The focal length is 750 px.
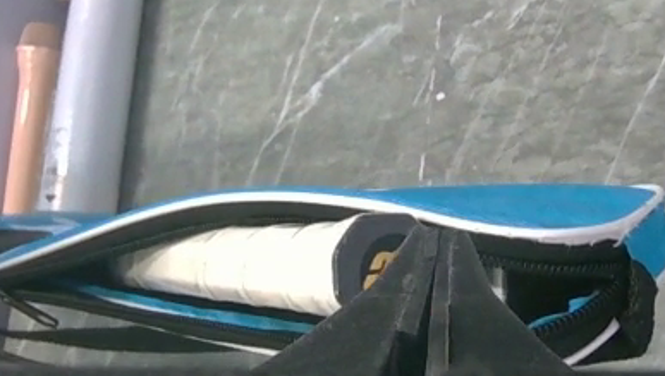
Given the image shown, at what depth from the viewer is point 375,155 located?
1.813 feet

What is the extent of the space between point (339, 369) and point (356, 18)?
20.80 inches

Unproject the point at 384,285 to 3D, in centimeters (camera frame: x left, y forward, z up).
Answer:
(-0.8, 10.9, -1.4)

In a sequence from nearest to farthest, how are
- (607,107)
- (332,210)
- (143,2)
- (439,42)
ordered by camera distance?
1. (332,210)
2. (607,107)
3. (439,42)
4. (143,2)

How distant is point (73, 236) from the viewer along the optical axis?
29.4cm

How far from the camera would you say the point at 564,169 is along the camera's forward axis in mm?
448

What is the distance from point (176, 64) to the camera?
0.729 metres

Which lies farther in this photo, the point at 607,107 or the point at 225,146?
the point at 225,146

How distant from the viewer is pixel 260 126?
639mm

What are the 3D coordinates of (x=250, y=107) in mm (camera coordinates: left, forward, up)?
(67, 652, 69)

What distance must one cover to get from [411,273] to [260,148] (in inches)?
20.80

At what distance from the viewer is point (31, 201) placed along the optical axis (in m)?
0.860

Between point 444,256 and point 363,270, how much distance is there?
8.1 cm

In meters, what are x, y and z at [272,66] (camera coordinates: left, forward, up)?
(0.048, 0.640, 0.103)

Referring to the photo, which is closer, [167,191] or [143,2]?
[167,191]

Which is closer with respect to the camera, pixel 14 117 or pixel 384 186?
pixel 384 186

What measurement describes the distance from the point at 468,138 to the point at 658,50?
14.0 centimetres

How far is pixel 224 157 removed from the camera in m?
0.662

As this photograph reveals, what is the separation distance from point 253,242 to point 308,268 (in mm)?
30

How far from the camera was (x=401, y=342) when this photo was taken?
0.088 m

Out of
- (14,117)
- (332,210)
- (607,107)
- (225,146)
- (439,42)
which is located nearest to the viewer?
(332,210)

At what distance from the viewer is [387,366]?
8.0 cm

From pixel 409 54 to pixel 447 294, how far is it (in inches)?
17.96
